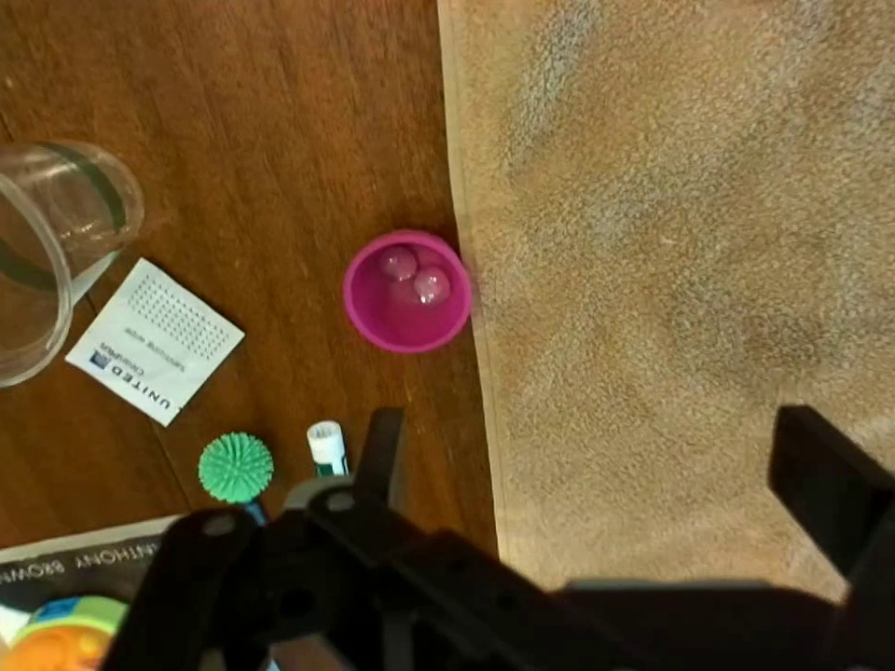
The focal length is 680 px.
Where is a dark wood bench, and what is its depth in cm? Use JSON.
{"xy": [273, 140], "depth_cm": 32.3}
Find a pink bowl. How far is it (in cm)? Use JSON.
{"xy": [413, 325], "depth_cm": 35.1}
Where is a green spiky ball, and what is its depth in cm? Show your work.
Position in the image: (236, 469)
Opposite edges: (196, 468), (270, 480)
Apparent span = √((270 − 196)² + (480 − 468)²) = 75 px
Real span ≈ 4.0 cm
Distance from the camera = focal length × real span ÷ apparent span = 680 × 4.0 ÷ 75 = 36.3 cm
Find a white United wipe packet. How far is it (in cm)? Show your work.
Position in the image: (154, 342)
Opposite edges: (103, 307), (203, 383)
Apparent span = √((203 − 103)² + (383 − 307)²) = 126 px
Real span ≈ 6.5 cm
Distance from the camera = focal length × real span ÷ apparent span = 680 × 6.5 ÷ 126 = 35.1 cm
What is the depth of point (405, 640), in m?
0.097
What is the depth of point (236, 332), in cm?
36.6
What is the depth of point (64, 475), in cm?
41.4
